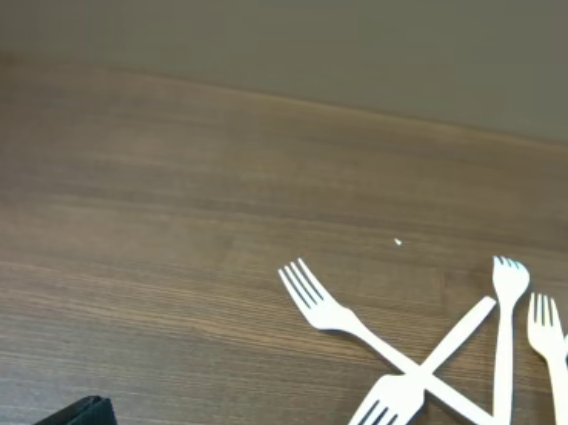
If the gripper needs to retreat from the white fork at pixel 513,276, does it go left or right from the camera's viewpoint?
Answer: Left
Would the right arm have the shorter reach to the white fork at pixel 513,276, if arms stood at the photo's left and right edges?
Answer: Yes
